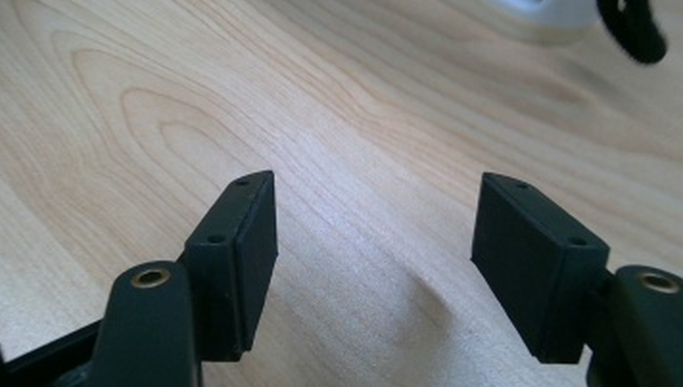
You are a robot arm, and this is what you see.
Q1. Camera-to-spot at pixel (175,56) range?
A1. Roughly 161 mm

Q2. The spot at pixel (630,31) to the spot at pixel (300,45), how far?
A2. Roughly 136 mm

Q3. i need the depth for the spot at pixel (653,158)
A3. Roughly 159 mm

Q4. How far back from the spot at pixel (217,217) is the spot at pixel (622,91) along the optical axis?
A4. Roughly 103 mm

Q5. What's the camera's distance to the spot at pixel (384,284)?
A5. Roughly 121 mm

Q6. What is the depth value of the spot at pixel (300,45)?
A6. Roughly 172 mm

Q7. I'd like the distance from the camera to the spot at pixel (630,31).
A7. Roughly 169 mm

